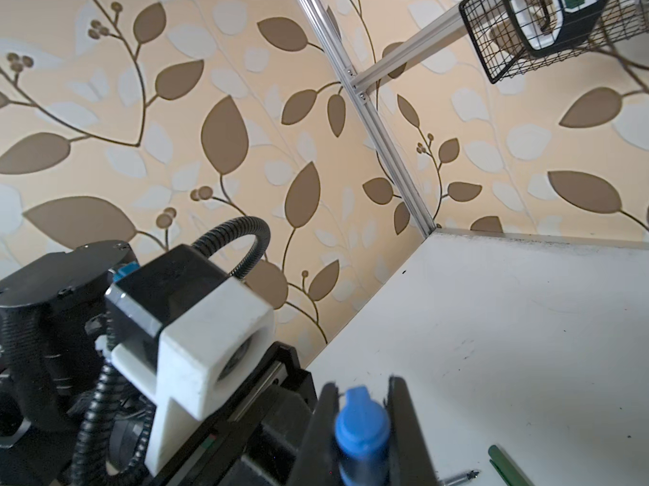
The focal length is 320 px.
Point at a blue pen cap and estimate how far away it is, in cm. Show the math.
Location: (362, 422)
Opposite edges: (338, 414), (389, 433)
Size in the image = √((389 - 338)² + (433 - 414)²) = 54 px
Actual size ≈ 1.2 cm
Depth = focal length · actual size / size in the image = 320 · 1.2 / 54 = 7.1 cm
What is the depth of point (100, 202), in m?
0.583
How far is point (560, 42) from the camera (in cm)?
30.8
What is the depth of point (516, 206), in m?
0.665
